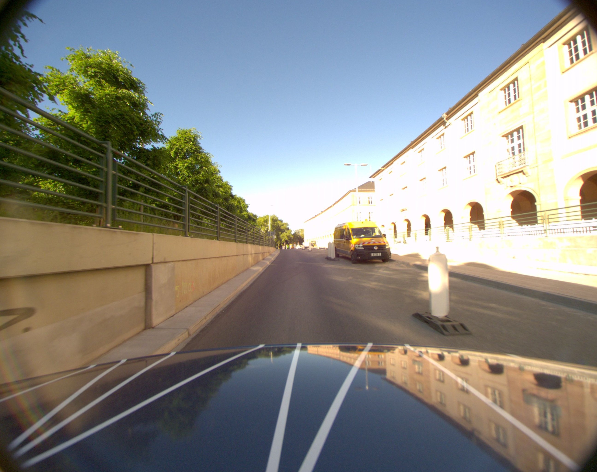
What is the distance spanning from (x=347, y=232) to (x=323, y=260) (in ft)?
10.0

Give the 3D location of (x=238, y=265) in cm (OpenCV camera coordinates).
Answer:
(-248, 110, 842)

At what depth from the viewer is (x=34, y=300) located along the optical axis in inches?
79.2

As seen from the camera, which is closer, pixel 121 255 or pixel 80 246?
pixel 80 246

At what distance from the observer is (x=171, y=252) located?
4042 millimetres

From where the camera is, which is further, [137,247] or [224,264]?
[224,264]

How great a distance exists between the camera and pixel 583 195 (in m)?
13.7

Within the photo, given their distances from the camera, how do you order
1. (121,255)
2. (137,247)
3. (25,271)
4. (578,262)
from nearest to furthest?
(25,271)
(121,255)
(137,247)
(578,262)

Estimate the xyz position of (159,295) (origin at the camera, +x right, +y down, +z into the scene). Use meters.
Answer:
(-2.42, 0.98, 3.61)

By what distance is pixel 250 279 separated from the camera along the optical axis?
8.12m

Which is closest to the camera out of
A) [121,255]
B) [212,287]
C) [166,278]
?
[121,255]

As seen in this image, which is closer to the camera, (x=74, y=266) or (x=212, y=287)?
(x=74, y=266)

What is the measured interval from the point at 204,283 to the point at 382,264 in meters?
9.60

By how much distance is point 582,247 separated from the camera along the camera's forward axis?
8.14 meters

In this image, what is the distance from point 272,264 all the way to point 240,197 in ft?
117

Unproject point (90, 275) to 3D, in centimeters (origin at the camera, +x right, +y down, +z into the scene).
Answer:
(-245, 44, 245)

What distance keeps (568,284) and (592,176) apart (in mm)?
10643

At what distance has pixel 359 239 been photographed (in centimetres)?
1171

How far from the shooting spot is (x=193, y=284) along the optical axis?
188 inches

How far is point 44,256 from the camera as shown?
2011 mm

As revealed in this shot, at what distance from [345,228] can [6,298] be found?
13.1 metres

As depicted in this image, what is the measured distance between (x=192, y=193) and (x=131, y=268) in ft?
48.4

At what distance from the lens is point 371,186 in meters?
54.3
